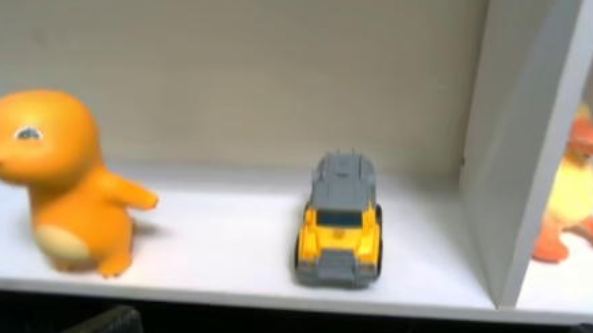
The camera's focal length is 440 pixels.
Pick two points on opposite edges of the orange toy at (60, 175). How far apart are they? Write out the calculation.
Real size ≈ 13.8 cm
Edge pixels: (0, 99), (130, 262)
Size in the image = √((130 - 0)² + (262 - 99)²) = 208 px
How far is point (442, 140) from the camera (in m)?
0.451
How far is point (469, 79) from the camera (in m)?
0.414
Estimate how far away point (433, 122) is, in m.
0.441
